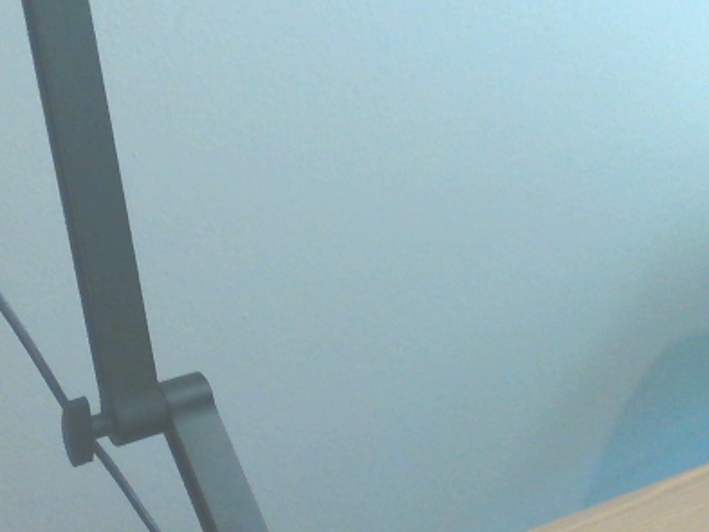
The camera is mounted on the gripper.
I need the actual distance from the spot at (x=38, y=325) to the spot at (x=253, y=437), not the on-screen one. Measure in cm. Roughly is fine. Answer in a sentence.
Between the spot at (x=38, y=325) and the spot at (x=253, y=437), the distance is 19 cm.
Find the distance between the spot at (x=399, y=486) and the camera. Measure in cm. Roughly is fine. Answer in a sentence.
The depth at the spot at (x=399, y=486) is 87 cm.
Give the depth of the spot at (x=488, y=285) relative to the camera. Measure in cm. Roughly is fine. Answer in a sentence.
In camera coordinates, the spot at (x=488, y=285) has a depth of 84 cm.
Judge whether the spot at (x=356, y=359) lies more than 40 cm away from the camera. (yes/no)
Yes
